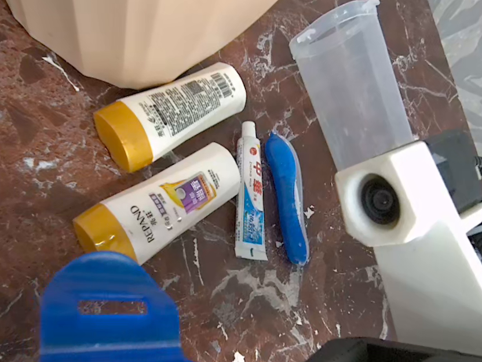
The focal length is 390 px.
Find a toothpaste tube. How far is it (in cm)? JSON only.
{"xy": [248, 203], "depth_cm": 30.1}
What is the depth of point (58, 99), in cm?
24.8
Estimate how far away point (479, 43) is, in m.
0.658
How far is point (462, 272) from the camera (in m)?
0.135
